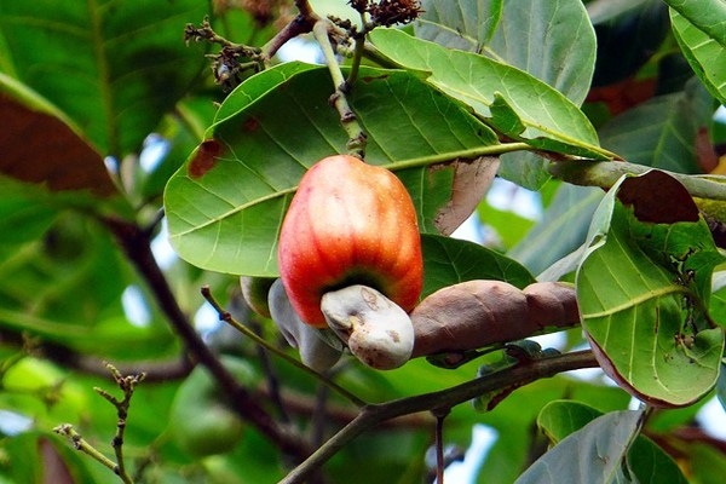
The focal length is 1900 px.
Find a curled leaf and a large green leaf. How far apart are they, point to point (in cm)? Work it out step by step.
Curled leaf: at (490, 315), depth ≈ 72.2 cm
Large green leaf: at (295, 140), depth ≈ 77.6 cm
Difference in the image plane ≈ 10.2 cm
Depth difference = 77.6 - 72.2 = 5.4 cm
Distance = sqrt(difference in the image plane^2 + depth difference^2) = sqrt(10.2^2 + 5.4^2) = 11.5 cm
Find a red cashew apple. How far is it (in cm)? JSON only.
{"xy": [350, 236], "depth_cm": 67.2}
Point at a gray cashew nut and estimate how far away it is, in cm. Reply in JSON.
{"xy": [301, 333], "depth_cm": 73.1}
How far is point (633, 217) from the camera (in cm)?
72.0
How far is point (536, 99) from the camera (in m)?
0.79
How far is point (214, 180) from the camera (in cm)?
76.7
